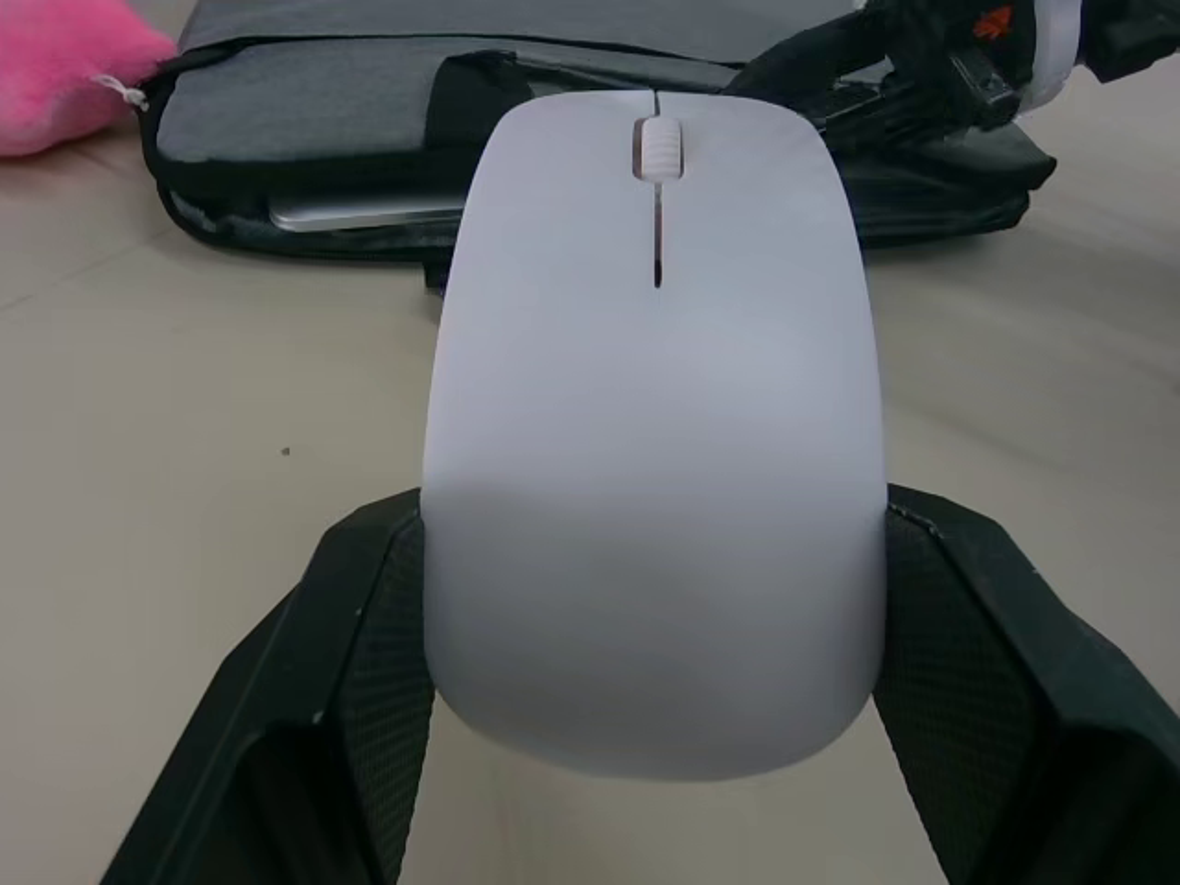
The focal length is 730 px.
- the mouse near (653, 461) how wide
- 5.5cm
